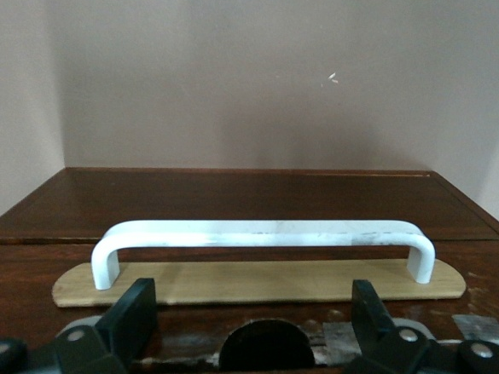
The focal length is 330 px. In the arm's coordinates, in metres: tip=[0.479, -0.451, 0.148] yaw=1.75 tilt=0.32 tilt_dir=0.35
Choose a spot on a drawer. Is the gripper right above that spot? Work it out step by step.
Drawer: at (496, 276)
Where the gripper would land: (254, 298)
Offset right in the image ≈ 0.134 m
Offset up in the image ≈ -0.006 m, ignoring height (the point only appears above the landing spot because of the viewpoint)
Image right, in the arm's axes = (cos(yaw), sin(yaw)) = (cos(1.75), sin(1.75)) = (-0.178, 0.984)
Image up, in the arm's axes = (-sin(yaw), cos(yaw)) = (-0.984, -0.178)
Move = offset right × image right + offset up × image up = 0.134 × (-0.178, 0.984) + (-0.006) × (-0.984, -0.178) = (-0.018, 0.133) m
New position = tip + move = (0.479, -0.451) + (-0.018, 0.133) = (0.461, -0.318) m
Distance to move = √((-0.018)² + 0.133²) = 0.134 m
Lined up (within 0.02 m)? 0.134 ≥ 0.02, so no
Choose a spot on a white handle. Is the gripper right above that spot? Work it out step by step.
White handle: at (260, 243)
Where the gripper would land: (254, 298)
Offset right in the image ≈ 0.005 m
Offset up in the image ≈ 0.031 m
Image right, in the arm's axes = (cos(yaw), sin(yaw)) = (cos(1.75), sin(1.75)) = (-0.178, 0.984)
Image up, in the arm's axes = (-sin(yaw), cos(yaw)) = (-0.984, -0.178)
Move = offset right × image right + offset up × image up = 0.005 × (-0.178, 0.984) + 0.031 × (-0.984, -0.178) = (-0.031, -0.001) m
New position = tip + move = (0.479, -0.451) + (-0.031, -0.001) = (0.448, -0.452) m
Distance to move = √((-0.031)² + (-0.001)²) = 0.031 m
Lined up (within 0.02 m)? 0.031 ≥ 0.02, so no
